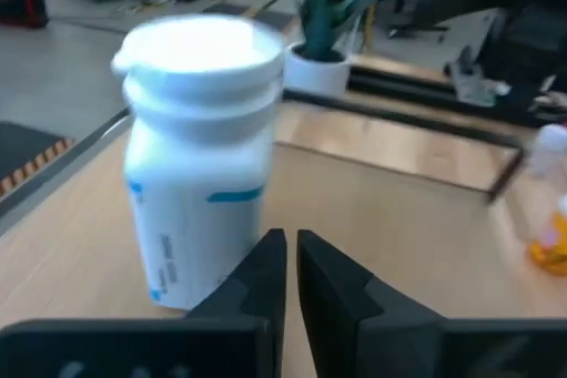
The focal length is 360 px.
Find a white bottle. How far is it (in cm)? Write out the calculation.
Pixel: (556, 138)
Opposite edges: (533, 174), (562, 125)
Apparent span = sqrt((562 - 533)^2 + (174 - 125)^2) = 57 px
Real span: about 6.6 cm
Depth = focal length * real span / apparent span = 360 * 6.6 / 57 = 41.7 cm
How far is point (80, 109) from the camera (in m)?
2.076
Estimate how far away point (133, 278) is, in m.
0.277
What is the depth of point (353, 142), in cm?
48.5
